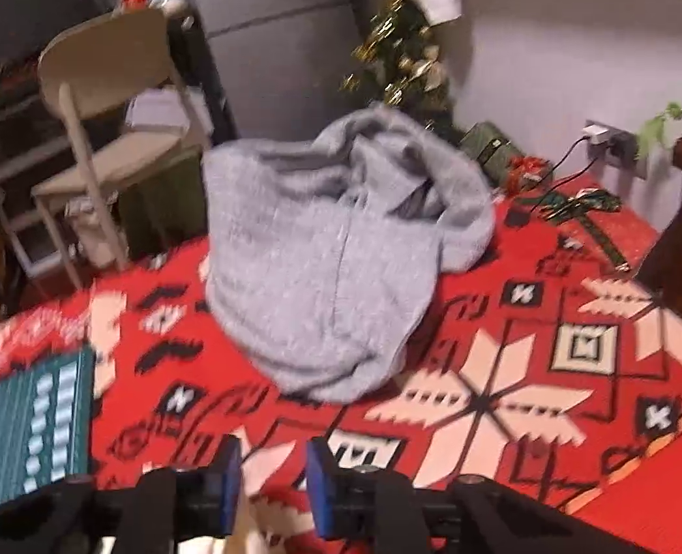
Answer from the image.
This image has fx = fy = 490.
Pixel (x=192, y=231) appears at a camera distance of 1.53 meters.
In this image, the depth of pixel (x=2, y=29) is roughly 1.32 meters.
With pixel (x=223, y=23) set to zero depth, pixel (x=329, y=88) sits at 0.24 meters.
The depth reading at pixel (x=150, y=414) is 0.23 meters.
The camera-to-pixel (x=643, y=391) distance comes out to 0.18 meters.
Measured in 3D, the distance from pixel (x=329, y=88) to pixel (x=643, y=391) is 1.51 meters.
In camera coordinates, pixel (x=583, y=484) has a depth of 0.16 meters.
